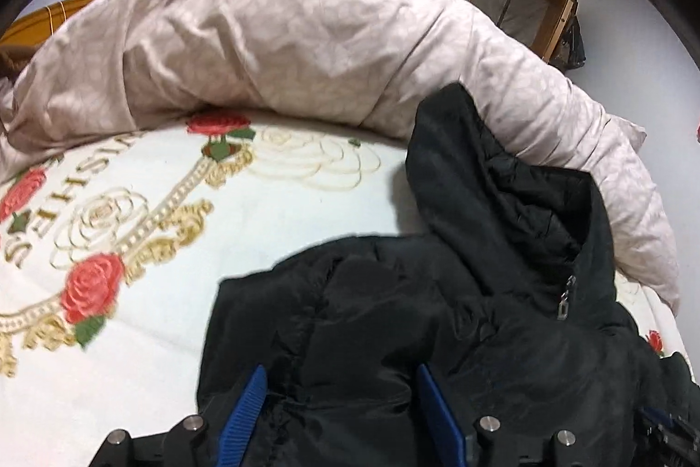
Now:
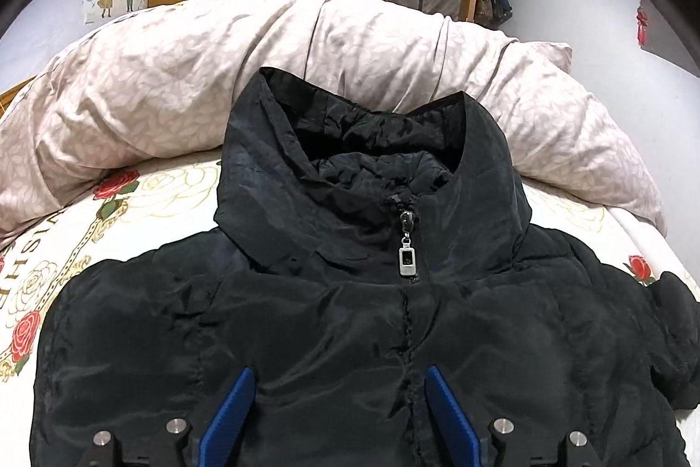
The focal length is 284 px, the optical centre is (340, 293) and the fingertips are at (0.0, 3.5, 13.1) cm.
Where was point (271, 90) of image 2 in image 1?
[469, 113]
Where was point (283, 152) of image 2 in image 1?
[484, 181]
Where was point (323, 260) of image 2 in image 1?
[531, 300]
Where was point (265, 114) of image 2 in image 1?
[467, 135]
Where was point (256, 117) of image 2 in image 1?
[452, 131]
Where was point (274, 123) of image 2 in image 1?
[477, 149]
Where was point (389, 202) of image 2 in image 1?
[563, 264]
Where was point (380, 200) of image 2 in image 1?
[558, 260]
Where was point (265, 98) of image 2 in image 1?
[468, 119]
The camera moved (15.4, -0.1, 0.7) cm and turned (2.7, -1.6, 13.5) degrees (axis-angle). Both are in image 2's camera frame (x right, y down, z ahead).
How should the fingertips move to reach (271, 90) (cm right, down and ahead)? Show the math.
In image 1: (469, 113)
Lens distortion: too large to triangulate
Estimated depth ≈ 21.2 cm
Right of the camera ≈ -6.5 cm
Down from the camera ≈ -19.1 cm
From the fingertips = (right, down, depth) − fingertips = (-6.5, -19.1, 21.2) − (0.0, 3.5, 13.1) = (-6.5, -22.6, 8.1) cm
Would the fingertips close on that exact spot? no
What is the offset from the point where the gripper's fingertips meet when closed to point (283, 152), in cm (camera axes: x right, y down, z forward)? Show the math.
In image 1: (484, 181)
Lens distortion: too large to triangulate
Estimated depth ≈ 20.9 cm
Right of the camera ≈ -4.7 cm
Down from the camera ≈ -11.6 cm
From the fingertips = (right, down, depth) − fingertips = (-4.7, -11.6, 20.9) − (0.0, 3.5, 13.1) = (-4.7, -15.1, 7.8) cm
Would the fingertips close on that exact spot? no
